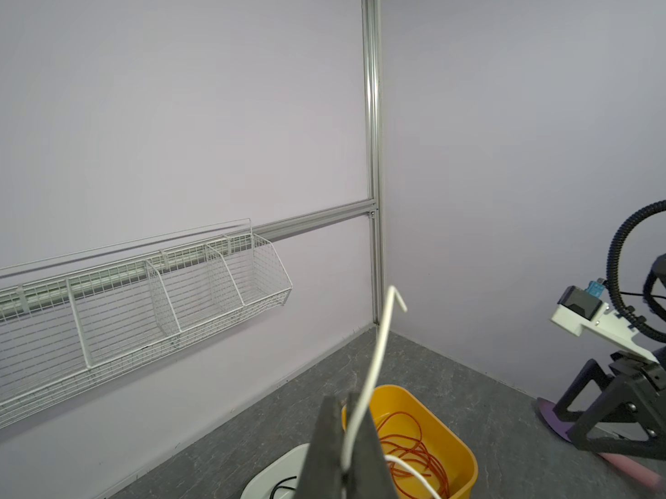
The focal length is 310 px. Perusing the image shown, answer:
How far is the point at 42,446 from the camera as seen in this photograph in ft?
1.770

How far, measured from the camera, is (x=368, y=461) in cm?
6.8

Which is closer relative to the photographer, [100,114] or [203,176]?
[100,114]

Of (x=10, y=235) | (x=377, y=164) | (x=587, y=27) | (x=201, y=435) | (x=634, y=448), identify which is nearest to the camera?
(x=634, y=448)

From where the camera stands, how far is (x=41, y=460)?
541 millimetres

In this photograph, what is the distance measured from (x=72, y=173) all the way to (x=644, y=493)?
3.437 feet

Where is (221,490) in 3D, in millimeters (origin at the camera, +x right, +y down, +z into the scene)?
(-203, 408, 574)

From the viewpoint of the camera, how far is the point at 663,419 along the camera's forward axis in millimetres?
262

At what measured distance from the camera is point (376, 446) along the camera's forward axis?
7.3 cm

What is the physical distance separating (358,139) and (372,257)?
0.361 metres

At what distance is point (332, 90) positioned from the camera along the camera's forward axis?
80.3cm

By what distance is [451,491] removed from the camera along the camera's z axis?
53.6 centimetres

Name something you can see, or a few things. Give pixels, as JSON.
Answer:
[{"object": "white cable", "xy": [378, 348]}]

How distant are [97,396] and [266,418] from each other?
33.3 centimetres

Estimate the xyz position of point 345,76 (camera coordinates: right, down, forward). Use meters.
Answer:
(0.035, -0.442, 0.825)

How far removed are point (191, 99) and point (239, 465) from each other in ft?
2.197

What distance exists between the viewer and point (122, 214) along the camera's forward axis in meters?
0.544

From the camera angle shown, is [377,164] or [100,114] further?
[377,164]
